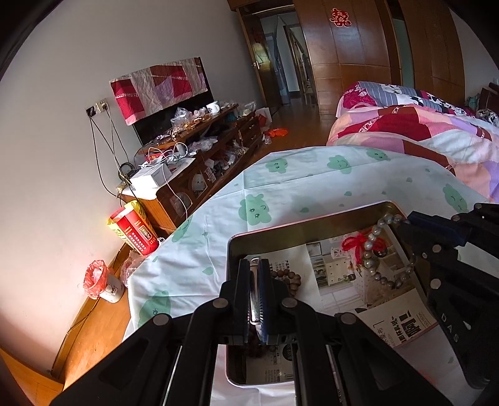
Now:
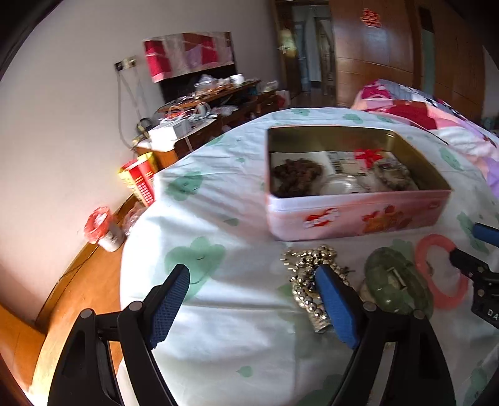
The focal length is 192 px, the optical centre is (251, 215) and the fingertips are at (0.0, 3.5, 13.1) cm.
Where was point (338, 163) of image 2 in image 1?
[321, 263]
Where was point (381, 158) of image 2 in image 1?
[375, 240]
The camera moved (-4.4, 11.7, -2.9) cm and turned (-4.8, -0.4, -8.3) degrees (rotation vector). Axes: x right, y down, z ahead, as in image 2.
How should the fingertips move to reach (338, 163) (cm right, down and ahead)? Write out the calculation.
Same point in image 1: (321, 263)
Lens distortion: too large to triangulate
Depth ≈ 23.3 cm
Right of the camera ≈ 11.7 cm
Down from the camera ≈ -7.0 cm
Offset = (right, down, depth) - fingertips = (11.7, -7.0, 23.3) - (0.0, 3.5, 13.1) = (11.7, -10.5, 10.2) cm
If I closed now, would that point be between the fingertips? no
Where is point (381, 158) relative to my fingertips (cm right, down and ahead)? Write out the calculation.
Same point in image 1: (375, 240)
Lens distortion: too large to triangulate
Depth ≈ 21.9 cm
Right of the camera ≈ 18.5 cm
Down from the camera ≈ -8.0 cm
Offset = (right, down, depth) - fingertips = (18.5, -8.0, 21.9) - (0.0, 3.5, 13.1) = (18.5, -11.5, 8.8) cm
If I closed now, would that point be between the fingertips? no
